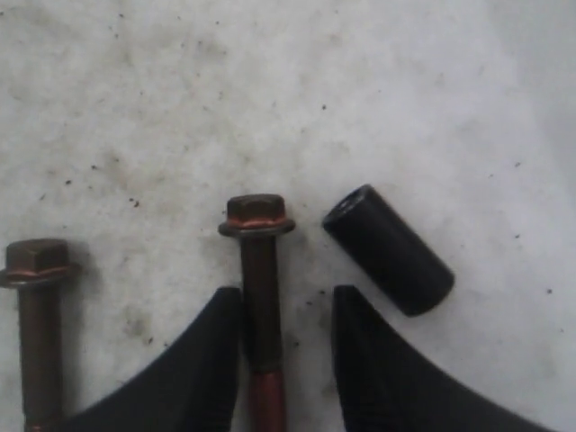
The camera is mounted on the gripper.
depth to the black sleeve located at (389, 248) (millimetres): 111
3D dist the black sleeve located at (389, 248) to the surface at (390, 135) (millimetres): 35
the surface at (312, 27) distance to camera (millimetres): 128
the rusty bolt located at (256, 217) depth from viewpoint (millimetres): 110
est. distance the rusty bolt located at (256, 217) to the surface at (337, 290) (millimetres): 28
